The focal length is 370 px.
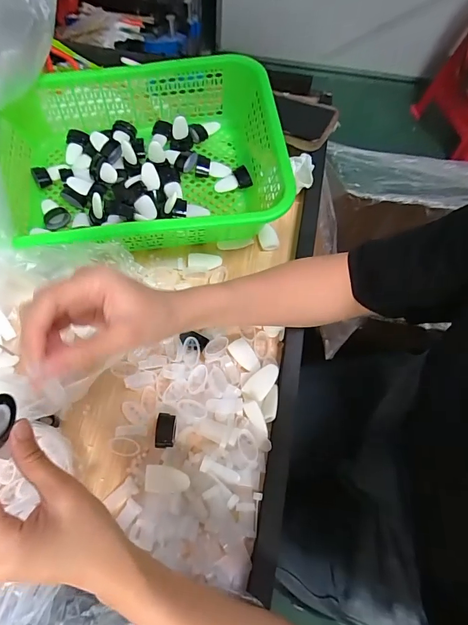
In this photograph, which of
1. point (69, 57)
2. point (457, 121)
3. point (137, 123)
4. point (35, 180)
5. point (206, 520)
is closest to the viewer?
point (206, 520)

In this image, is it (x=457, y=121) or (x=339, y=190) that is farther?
(x=457, y=121)

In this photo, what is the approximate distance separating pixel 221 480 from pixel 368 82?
74.88 inches

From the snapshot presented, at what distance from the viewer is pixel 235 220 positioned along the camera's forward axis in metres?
0.409

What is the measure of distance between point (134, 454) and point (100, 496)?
0.165 feet

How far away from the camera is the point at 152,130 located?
557 mm

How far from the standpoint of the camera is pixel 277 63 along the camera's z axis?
1.749 meters

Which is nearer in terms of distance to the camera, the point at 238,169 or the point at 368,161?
the point at 238,169

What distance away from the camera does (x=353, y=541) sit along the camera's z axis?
43.3cm

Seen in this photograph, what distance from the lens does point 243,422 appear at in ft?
1.270

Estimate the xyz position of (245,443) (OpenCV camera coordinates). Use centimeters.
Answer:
(0.9, 13.5, 37.9)

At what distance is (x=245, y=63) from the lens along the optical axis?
1.700ft

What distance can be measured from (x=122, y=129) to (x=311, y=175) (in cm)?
28.3

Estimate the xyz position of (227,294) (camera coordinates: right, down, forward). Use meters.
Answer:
(-0.009, -0.015, 0.330)

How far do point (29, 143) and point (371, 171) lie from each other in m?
0.552

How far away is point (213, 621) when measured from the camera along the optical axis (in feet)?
0.830

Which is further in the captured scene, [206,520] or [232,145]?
[232,145]

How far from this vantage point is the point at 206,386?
40.2 cm

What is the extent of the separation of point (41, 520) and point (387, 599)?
1.232 feet

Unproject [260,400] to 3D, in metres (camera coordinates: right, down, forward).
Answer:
(0.025, 0.092, 0.391)

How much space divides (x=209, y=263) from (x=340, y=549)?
1.220 feet

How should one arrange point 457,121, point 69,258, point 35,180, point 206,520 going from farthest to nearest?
point 457,121 → point 35,180 → point 69,258 → point 206,520

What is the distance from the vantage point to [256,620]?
27.4cm
